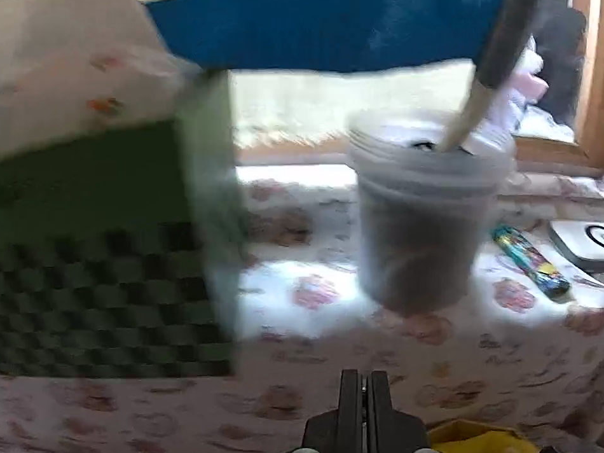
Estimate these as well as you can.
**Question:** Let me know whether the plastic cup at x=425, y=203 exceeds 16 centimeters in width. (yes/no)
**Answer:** no

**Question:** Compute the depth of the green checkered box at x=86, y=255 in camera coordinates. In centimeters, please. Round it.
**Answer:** 13 centimeters

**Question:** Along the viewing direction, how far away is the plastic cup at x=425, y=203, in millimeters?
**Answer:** 194 millimeters

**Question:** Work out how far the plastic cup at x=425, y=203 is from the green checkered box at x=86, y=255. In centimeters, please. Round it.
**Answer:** 16 centimeters

